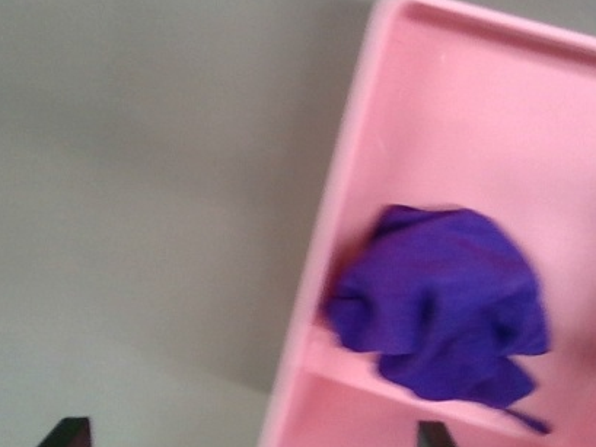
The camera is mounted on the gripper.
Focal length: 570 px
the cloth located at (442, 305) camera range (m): 0.361
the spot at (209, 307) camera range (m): 0.481
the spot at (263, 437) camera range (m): 0.527
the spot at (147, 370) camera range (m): 0.522
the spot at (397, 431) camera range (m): 0.444
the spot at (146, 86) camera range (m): 0.415
